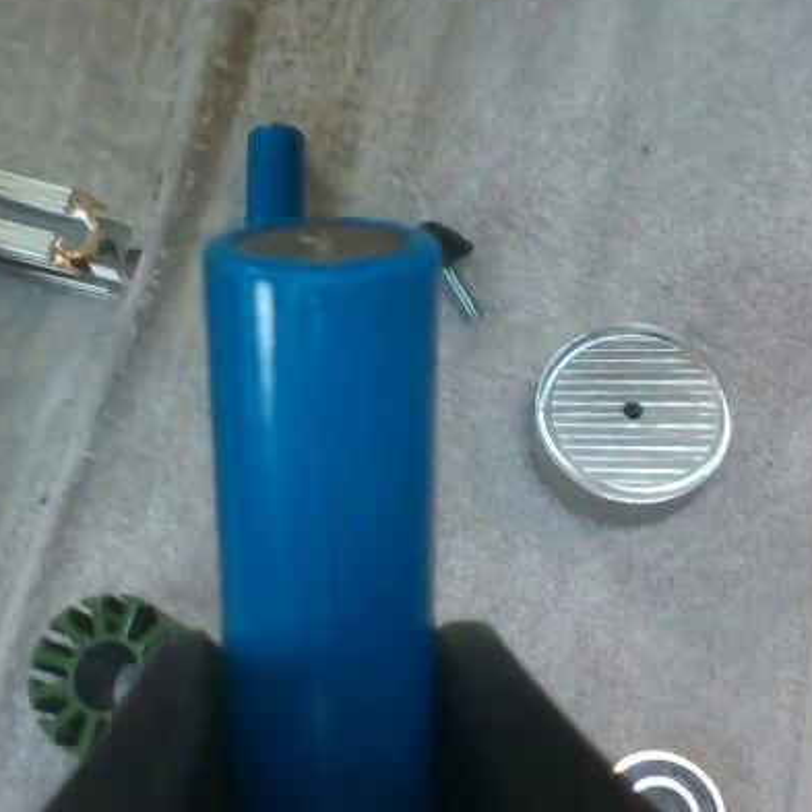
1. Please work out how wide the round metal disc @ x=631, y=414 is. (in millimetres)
49
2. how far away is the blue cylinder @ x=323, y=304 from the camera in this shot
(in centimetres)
7.6
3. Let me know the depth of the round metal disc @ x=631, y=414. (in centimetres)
33.0
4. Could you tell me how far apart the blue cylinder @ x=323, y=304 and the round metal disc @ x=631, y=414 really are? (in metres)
0.271
